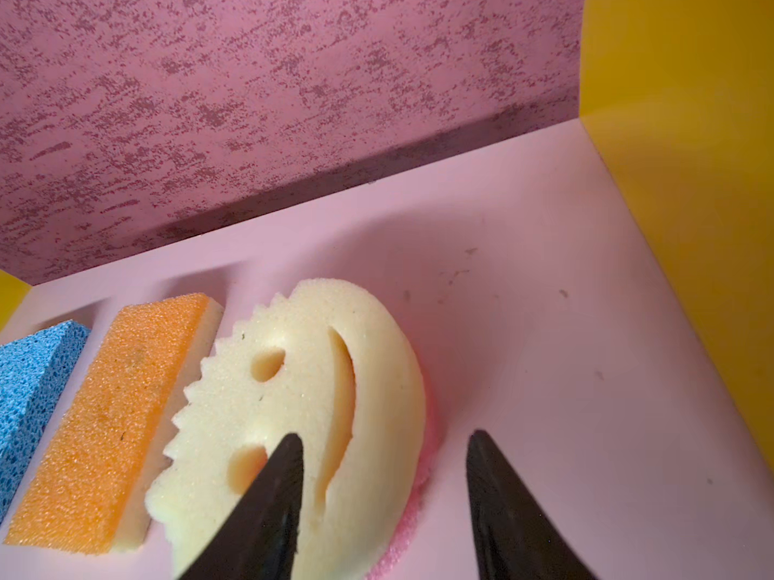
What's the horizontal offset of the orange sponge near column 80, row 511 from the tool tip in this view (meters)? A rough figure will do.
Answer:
0.13m left
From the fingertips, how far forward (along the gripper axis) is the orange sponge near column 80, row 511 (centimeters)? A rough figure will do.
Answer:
approx. 3cm
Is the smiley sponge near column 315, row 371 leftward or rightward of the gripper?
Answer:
left
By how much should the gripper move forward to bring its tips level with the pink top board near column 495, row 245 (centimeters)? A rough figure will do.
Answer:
approx. 10cm
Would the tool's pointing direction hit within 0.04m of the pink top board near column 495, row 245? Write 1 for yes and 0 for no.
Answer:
0
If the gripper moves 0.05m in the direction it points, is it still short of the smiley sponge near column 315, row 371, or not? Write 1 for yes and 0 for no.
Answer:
0
